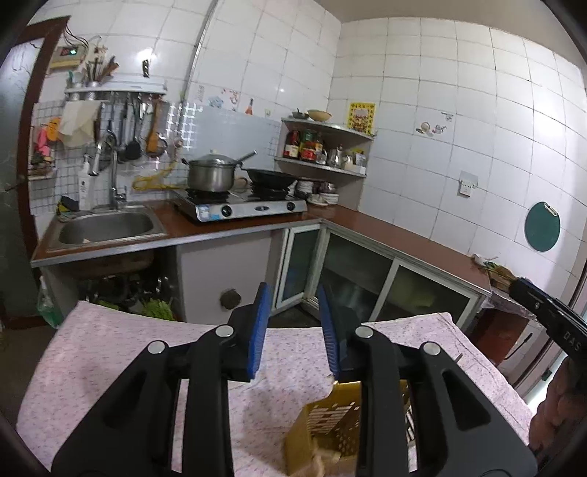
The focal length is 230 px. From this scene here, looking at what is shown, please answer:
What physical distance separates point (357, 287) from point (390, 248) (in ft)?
1.20

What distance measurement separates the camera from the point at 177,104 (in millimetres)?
1019

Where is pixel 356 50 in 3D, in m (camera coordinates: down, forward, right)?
(-1.738, 1.552, 0.600)

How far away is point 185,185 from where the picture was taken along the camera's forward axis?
4.143ft

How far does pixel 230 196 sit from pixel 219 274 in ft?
1.30

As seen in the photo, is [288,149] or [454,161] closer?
[454,161]

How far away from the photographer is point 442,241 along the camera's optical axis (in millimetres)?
1404

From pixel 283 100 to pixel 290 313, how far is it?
5.272 ft

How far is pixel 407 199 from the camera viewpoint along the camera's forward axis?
1557 mm

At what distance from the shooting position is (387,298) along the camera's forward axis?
1185 mm

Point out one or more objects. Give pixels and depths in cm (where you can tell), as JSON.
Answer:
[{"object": "pink cloth", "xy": [110, 367]}, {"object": "cabinet doors", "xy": [352, 272], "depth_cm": 138.0}]

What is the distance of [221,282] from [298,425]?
972mm

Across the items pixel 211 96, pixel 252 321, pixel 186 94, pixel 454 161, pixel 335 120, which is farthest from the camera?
pixel 335 120

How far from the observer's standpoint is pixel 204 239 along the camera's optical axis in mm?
847

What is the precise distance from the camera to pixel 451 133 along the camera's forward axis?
48.01 inches

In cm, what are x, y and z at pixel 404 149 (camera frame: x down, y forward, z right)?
(-65.5, 150.5, 85.1)

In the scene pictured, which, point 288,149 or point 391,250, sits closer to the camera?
point 391,250

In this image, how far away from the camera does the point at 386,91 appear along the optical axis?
4.887 feet
